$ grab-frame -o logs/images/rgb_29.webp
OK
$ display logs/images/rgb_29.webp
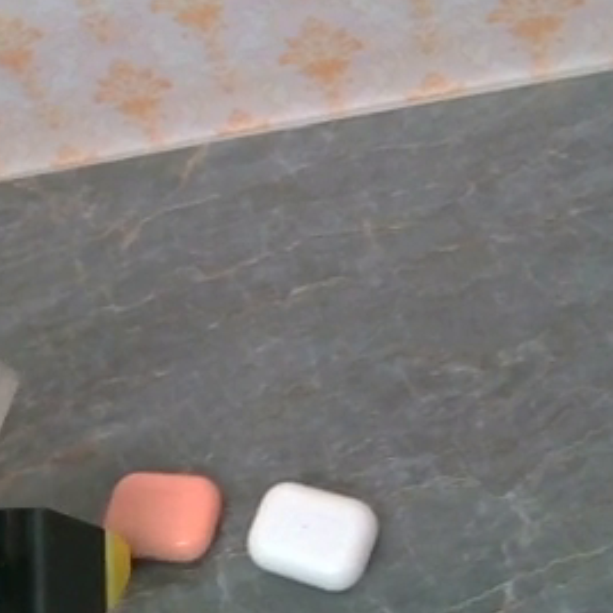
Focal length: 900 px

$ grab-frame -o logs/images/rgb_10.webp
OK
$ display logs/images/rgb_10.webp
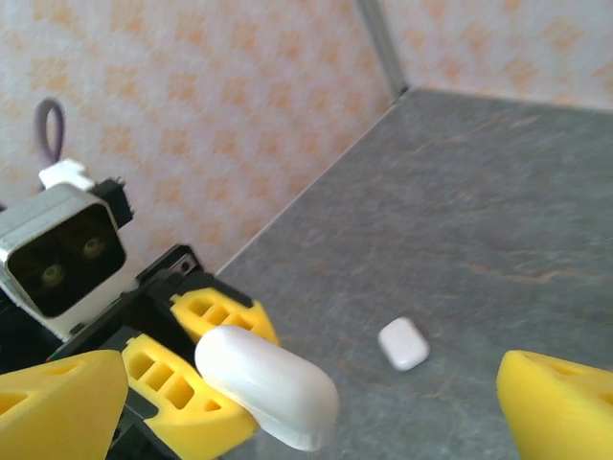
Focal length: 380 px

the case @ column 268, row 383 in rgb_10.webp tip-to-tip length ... 6 centimetres.
